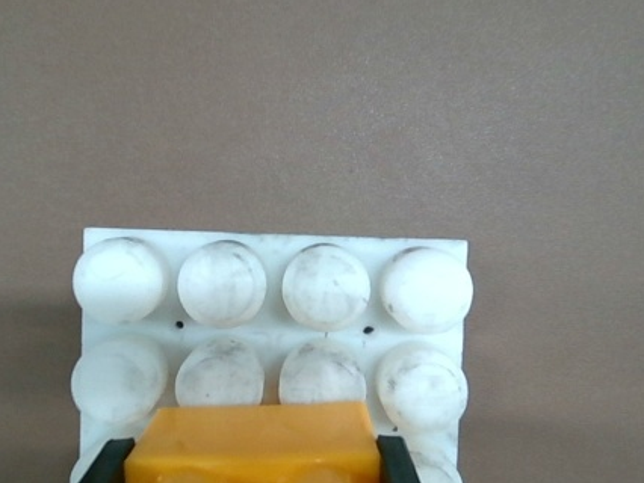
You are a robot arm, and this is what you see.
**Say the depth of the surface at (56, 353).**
19.5 cm

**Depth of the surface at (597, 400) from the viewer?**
20.9 cm

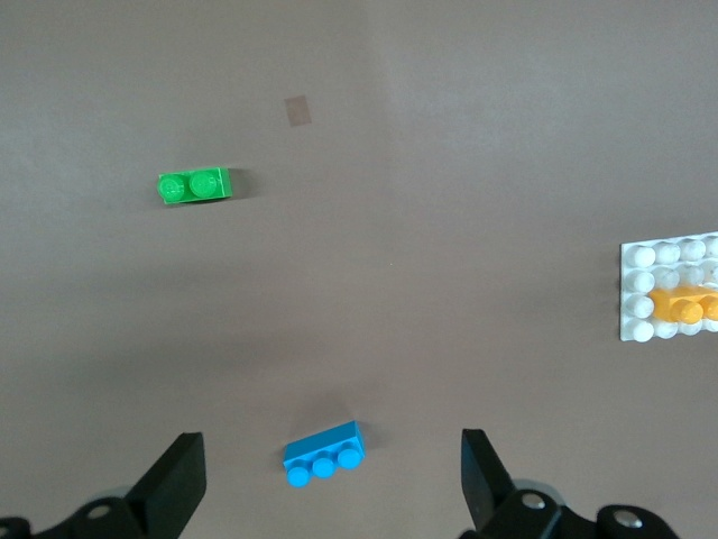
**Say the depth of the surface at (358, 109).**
47.8 cm

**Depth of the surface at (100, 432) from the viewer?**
53.5 cm

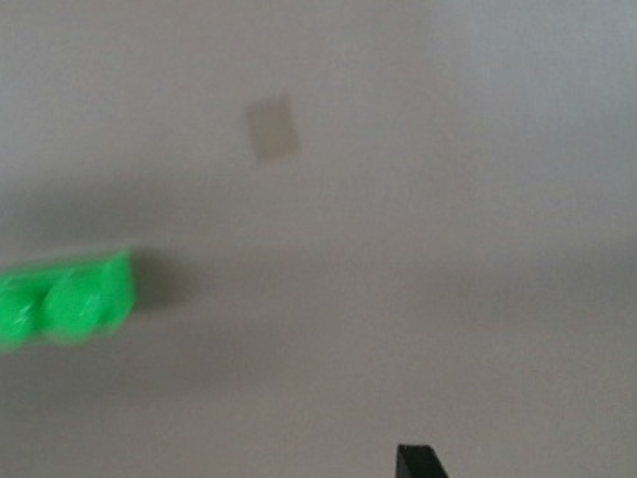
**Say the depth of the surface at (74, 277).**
33.3 cm

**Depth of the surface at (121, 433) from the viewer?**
38.9 cm

